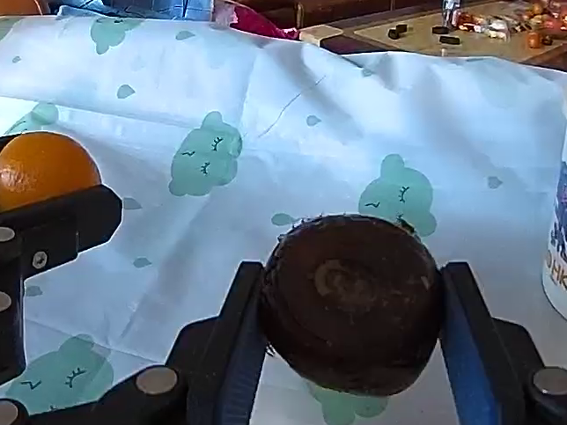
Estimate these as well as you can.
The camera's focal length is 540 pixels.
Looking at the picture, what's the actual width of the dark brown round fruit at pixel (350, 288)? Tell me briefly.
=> About 1.5 in across.
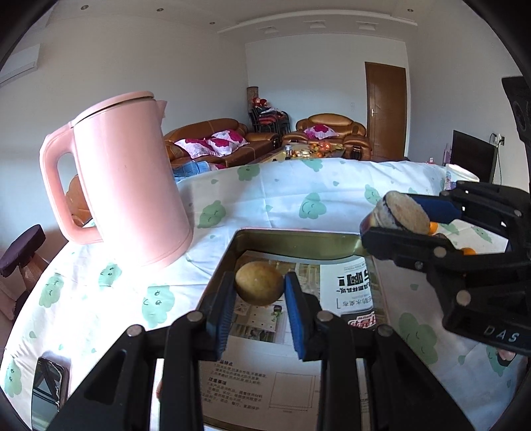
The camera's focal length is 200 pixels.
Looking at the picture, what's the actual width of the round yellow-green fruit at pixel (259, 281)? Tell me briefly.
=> About 1.0 in across.
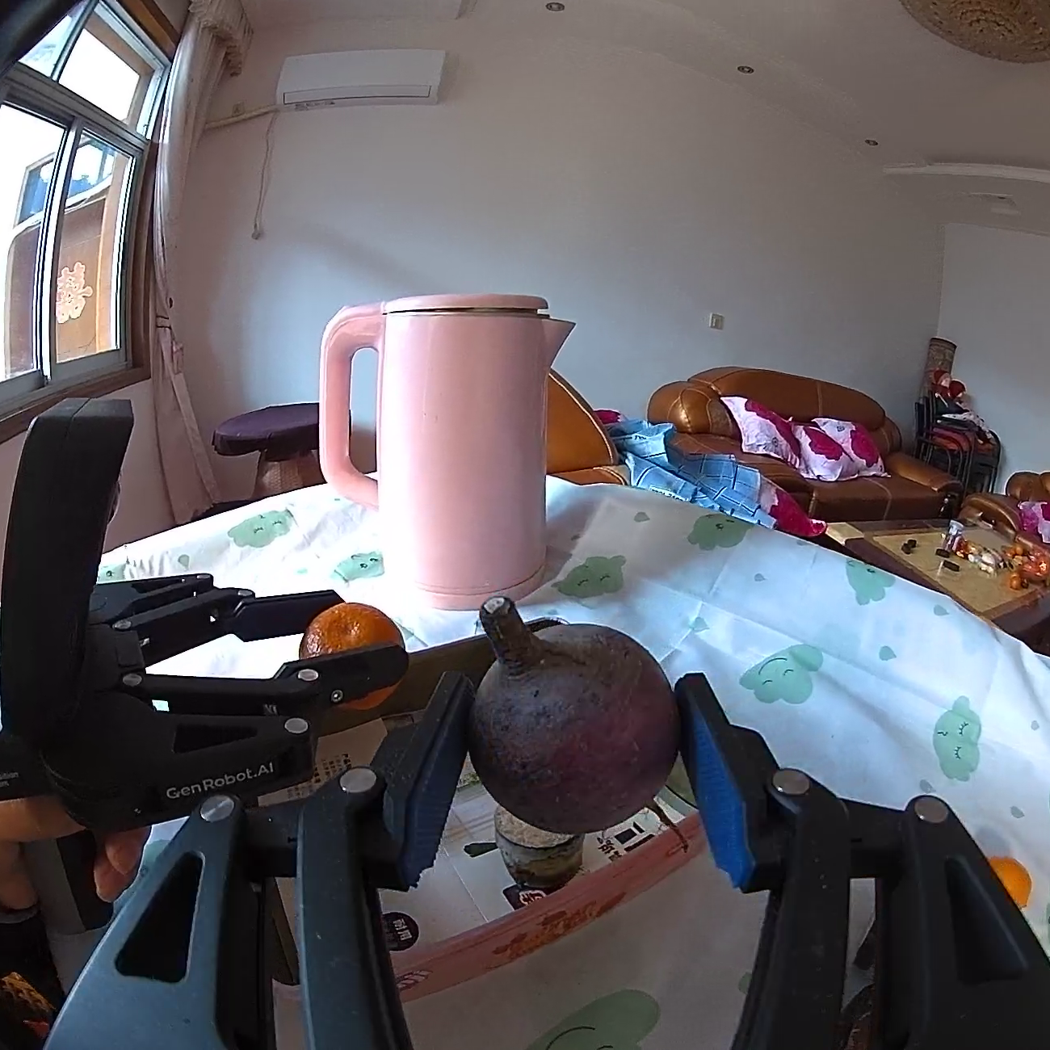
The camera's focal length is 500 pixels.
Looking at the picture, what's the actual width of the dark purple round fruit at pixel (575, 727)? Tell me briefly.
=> About 1.7 in across.
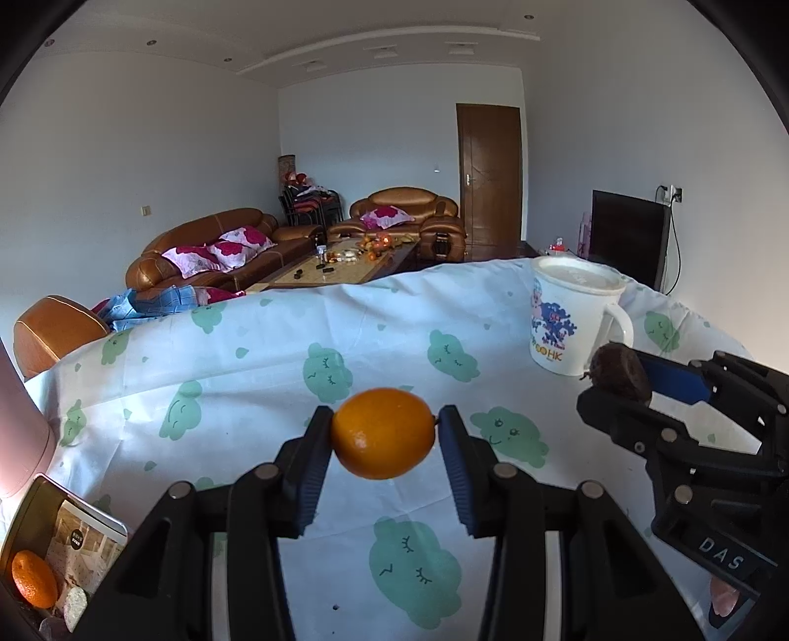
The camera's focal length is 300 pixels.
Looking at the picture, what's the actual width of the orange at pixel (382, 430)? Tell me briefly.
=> About 1.5 in across.
